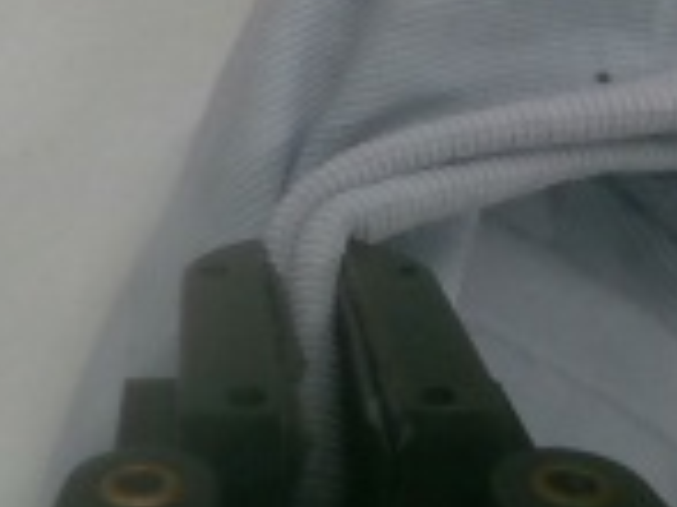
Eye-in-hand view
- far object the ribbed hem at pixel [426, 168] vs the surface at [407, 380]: the ribbed hem at pixel [426, 168]
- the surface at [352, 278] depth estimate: 10.2 cm
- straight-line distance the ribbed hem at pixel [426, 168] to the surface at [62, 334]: 6.7 cm
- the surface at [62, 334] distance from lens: 15.5 cm
